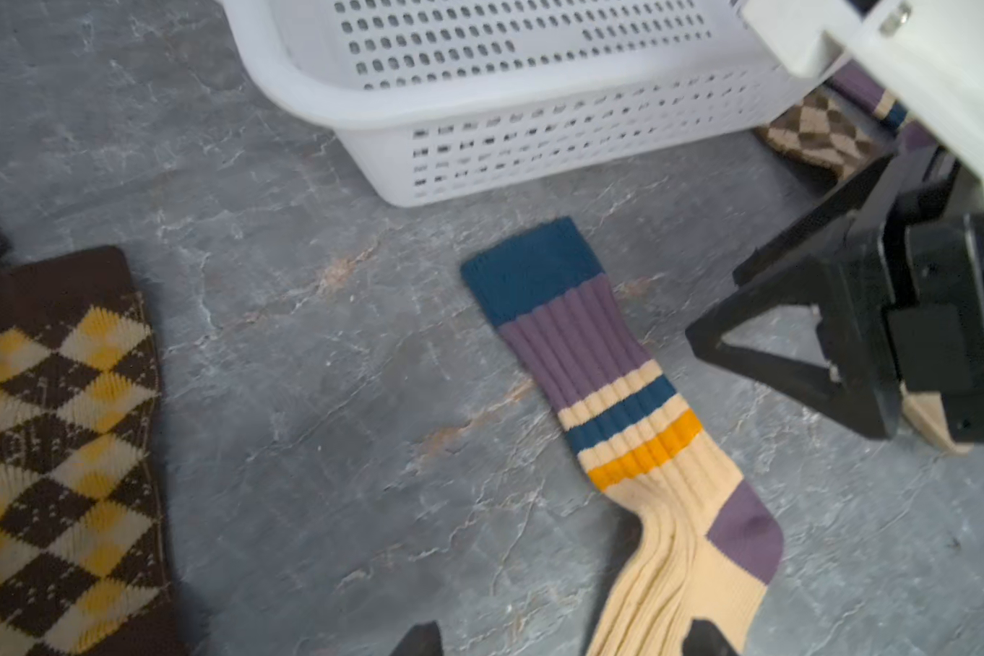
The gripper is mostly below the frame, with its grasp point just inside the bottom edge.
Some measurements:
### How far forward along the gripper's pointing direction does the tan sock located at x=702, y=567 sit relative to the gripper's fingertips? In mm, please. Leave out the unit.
110

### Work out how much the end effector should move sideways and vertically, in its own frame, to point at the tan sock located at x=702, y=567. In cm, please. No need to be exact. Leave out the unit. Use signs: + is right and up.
7, -10

